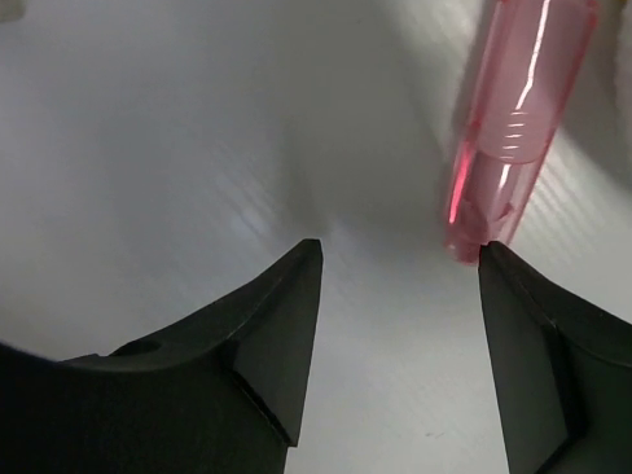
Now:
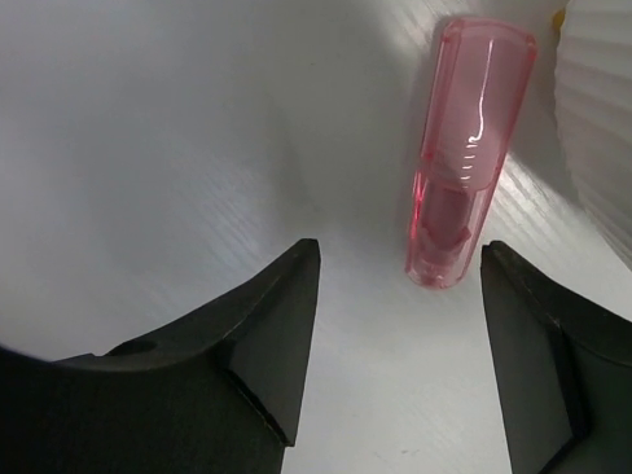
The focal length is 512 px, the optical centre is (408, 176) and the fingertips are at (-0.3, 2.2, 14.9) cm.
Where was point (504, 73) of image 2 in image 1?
[562, 36]
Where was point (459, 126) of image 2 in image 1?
[509, 91]
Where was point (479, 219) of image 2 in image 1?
[525, 194]
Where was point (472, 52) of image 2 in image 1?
[529, 13]
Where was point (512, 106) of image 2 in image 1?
[568, 72]
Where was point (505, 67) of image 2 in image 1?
[563, 30]
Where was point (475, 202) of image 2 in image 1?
[521, 176]
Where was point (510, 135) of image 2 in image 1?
[565, 103]
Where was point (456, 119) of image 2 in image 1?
[507, 84]
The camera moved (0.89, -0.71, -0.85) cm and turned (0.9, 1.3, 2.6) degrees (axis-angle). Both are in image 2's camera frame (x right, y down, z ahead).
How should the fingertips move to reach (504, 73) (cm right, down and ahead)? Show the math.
In image 1: (562, 36)
Lens distortion: small
With the camera's turn undone = (562, 36) rotated by (-0.9, -1.3, -2.6) degrees = (543, 39)
Disparity in x = 543 - 504 = 39 px
Pixels from centre = 543 - 408 = 135 px
Depth = (focal length × move right - pixels from centre × move ahead) / disparity = (512 × 0.89 - 135 × (-0.85)) / 39 = (455.68 - (-114.75)) / 39 = 570.43 / 39 = 14.6 cm
Right of the camera = (x - centre x) × depth / focal length = (504 - 408) × 14.6 / 512 = 2.7 cm
Down from the camera = (y - centre y) × depth / focal length = (73 - 176) × 14.6 / 512 = -2.9 cm
Offset = (right, down, depth) - fingertips = (2.7, -2.9, 14.6) - (-0.3, 2.2, 14.9) = (3.0, -5.1, -0.3) cm
Between the fingers? no
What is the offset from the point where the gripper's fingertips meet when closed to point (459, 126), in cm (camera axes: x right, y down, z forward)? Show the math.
In image 1: (509, 91)
Lens distortion: small
With the camera's turn undone = (509, 91) rotated by (-0.9, -1.3, -2.6) degrees = (493, 95)
Disparity in x = 493 - 459 = 34 px
Pixels from centre = 493 - 408 = 85 px
Depth = (focal length × move right - pixels from centre × move ahead) / disparity = (512 × 0.89 - 85 × (-0.85)) / 34 = (455.68 - (-72.25)) / 34 = 527.93 / 34 = 15.5 cm
Right of the camera = (x - centre x) × depth / focal length = (459 - 408) × 15.5 / 512 = 1.5 cm
Down from the camera = (y - centre y) × depth / focal length = (126 - 176) × 15.5 / 512 = -1.5 cm
Offset = (right, down, depth) - fingertips = (1.5, -1.5, 15.5) - (-0.3, 2.2, 14.9) = (1.8, -3.7, 0.6) cm
Between the fingers? no
